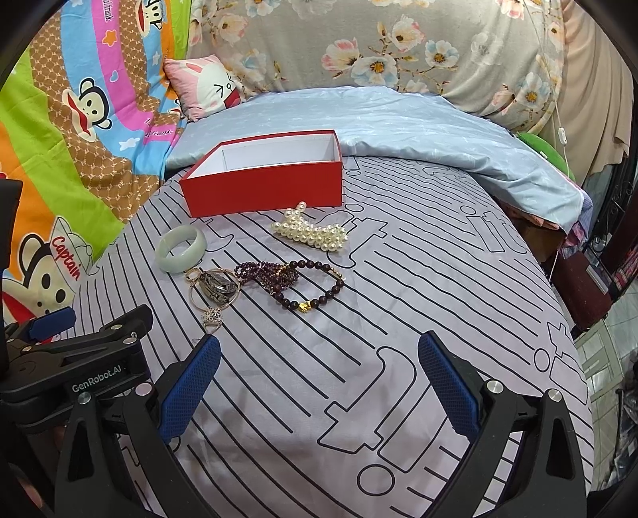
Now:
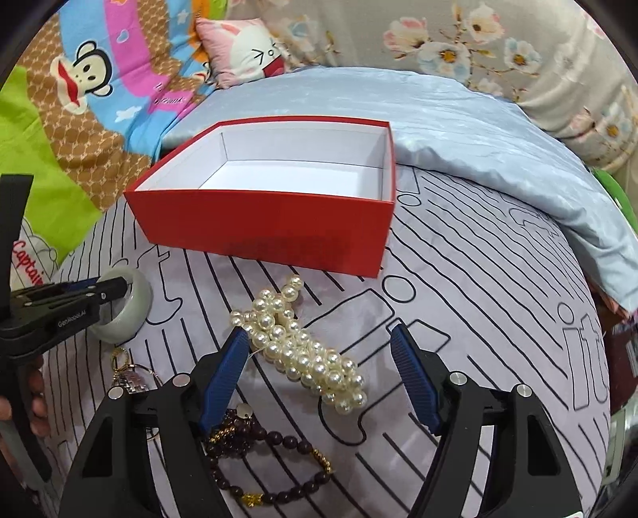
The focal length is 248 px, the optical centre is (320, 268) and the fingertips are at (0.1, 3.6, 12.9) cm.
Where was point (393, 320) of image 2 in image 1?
[354, 219]
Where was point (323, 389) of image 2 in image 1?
[327, 241]
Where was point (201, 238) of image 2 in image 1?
[237, 203]
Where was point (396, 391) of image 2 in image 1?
[365, 244]
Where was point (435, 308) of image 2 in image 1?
[376, 212]
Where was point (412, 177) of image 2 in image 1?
[353, 162]
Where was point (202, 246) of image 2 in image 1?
[235, 210]
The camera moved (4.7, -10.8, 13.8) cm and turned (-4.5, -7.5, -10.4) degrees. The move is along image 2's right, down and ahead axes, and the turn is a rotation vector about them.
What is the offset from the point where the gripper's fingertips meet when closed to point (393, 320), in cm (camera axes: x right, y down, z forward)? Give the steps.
Match in image 1: (354, 219)
Lens distortion: small
Without the rotation = (354, 219) rotated by (4.5, 7.5, 10.4) degrees = (399, 207)
Disparity in y = 207 - 320 = -113 px
Pixels from centre = 207 - 268 = -61 px
Depth = (focal length · move down - pixels from centre · move ahead) / disparity = (248 · (-10.8) - (-61) · 13.8) / (-113) = (-2678.4 - (-841.8)) / (-113) = -1836.6 / (-113) = 16.3 cm
Right of the camera ≈ 5.0 cm
Down from the camera ≈ 3.6 cm
From the fingertips = (right, down, depth) - fingertips = (5.0, 3.6, 16.3) - (0.1, 3.6, 12.9) = (4.9, 0.0, 3.4) cm
Would closing now pinch that exact spot? no
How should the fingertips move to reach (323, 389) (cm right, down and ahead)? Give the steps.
Match in image 1: (327, 241)
Lens distortion: small
Without the rotation = (327, 241) rotated by (4.5, 7.5, 10.4) degrees = (367, 225)
Disparity in y = 225 - 389 = -164 px
Pixels from centre = 225 - 268 = -43 px
Depth = (focal length · move down - pixels from centre · move ahead) / disparity = (248 · (-10.8) - (-43) · 13.8) / (-164) = (-2678.4 - (-593.4)) / (-164) = -2085 / (-164) = 12.7 cm
Right of the camera ≈ 0.2 cm
Down from the camera ≈ 6.8 cm
From the fingertips = (right, down, depth) - fingertips = (0.2, 6.8, 12.7) - (0.1, 3.6, 12.9) = (0.1, 3.2, -0.2) cm
Would closing now pinch that exact spot? no
